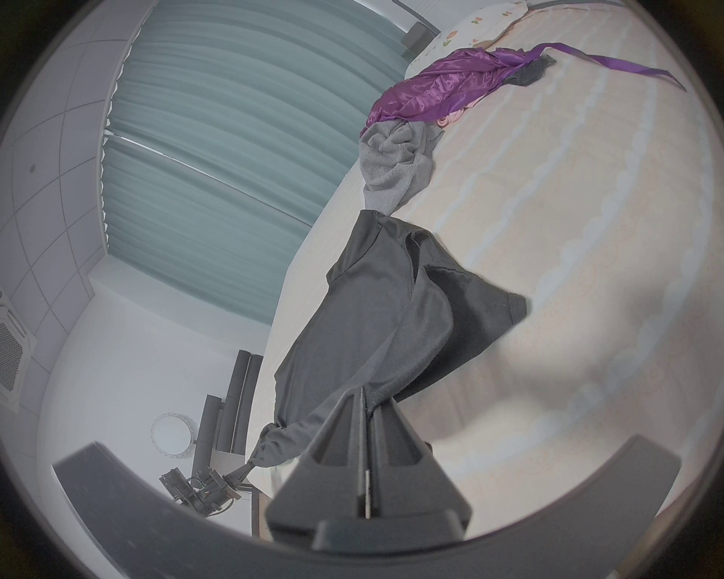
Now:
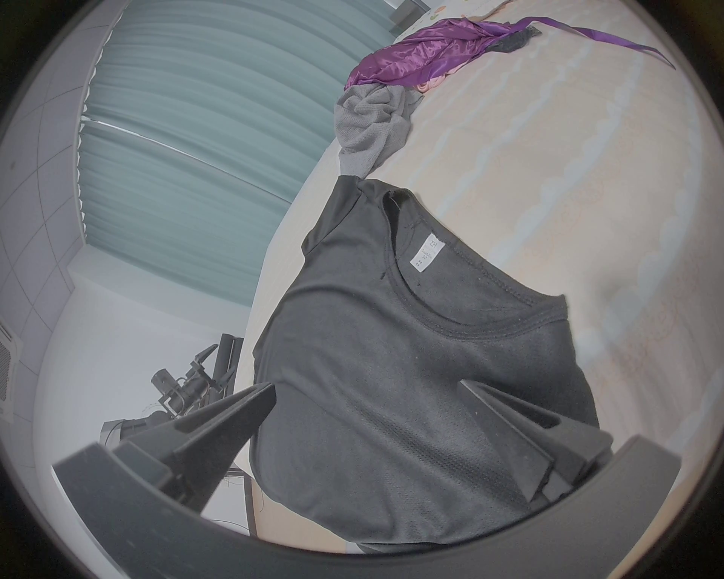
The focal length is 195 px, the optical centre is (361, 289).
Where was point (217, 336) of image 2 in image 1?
[234, 352]
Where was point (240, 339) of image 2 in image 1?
[258, 357]
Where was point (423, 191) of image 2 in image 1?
[448, 238]
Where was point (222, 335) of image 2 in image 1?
[239, 351]
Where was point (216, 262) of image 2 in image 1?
[236, 280]
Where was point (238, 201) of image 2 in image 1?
[259, 223]
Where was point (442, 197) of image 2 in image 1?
[468, 249]
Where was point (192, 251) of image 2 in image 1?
[214, 268]
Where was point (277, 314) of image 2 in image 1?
[301, 341]
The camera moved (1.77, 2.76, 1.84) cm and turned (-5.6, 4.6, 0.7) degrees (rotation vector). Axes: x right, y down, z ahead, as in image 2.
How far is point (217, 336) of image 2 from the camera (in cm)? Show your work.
Match in image 1: (234, 352)
Lens distortion: too large to triangulate
Depth: about 202.2 cm
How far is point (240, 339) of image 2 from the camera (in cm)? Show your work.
Match in image 1: (258, 357)
Lens distortion: too large to triangulate
Depth: about 211.9 cm
